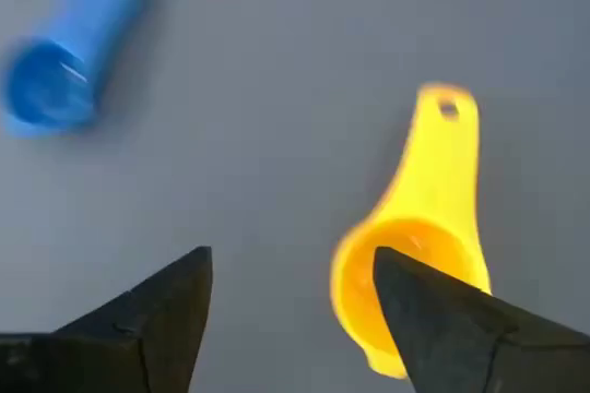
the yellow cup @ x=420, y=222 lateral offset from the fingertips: Right by 6.6 centimeters
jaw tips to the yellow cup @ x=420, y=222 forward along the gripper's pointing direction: 6.0 centimeters
